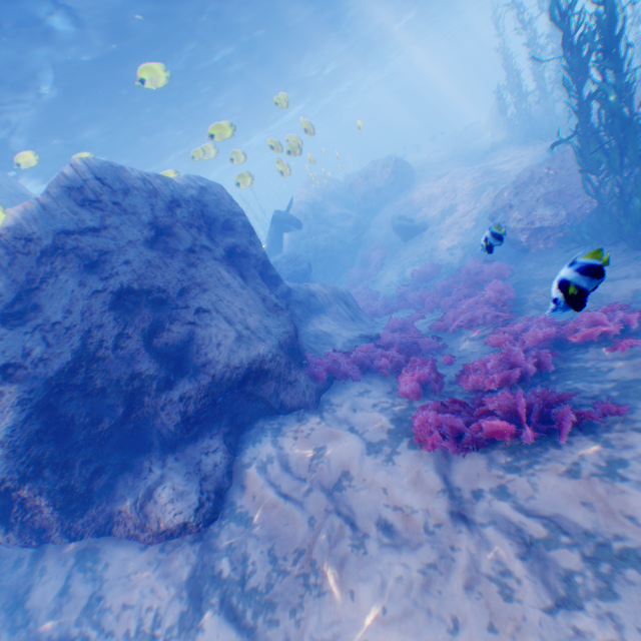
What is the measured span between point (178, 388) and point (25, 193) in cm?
1273

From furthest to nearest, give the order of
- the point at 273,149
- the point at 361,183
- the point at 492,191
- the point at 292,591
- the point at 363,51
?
1. the point at 363,51
2. the point at 361,183
3. the point at 492,191
4. the point at 273,149
5. the point at 292,591

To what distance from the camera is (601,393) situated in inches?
192

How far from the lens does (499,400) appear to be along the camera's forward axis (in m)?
4.94

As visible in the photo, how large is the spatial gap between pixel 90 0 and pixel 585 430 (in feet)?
57.2

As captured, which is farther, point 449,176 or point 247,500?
point 449,176

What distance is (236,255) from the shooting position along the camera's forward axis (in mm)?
9047

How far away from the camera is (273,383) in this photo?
23.6ft

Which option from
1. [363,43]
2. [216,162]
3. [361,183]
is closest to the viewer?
[361,183]

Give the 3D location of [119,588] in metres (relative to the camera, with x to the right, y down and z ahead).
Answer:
(-3.34, 4.46, 5.34)

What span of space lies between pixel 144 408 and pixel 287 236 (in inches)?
794

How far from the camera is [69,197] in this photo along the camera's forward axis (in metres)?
6.17

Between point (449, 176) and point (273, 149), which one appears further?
point (449, 176)

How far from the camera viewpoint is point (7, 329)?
17.5ft

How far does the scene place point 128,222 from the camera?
661 cm

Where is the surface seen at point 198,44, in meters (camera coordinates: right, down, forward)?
(-6.01, -13.62, 15.82)

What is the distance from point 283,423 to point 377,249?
1700 cm

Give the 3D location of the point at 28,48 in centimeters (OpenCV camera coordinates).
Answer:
(-989, -921, 1085)

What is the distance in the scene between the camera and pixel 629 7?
14.5 meters

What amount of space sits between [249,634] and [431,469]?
10.5 feet

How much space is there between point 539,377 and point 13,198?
17888mm

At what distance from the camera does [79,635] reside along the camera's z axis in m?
4.93
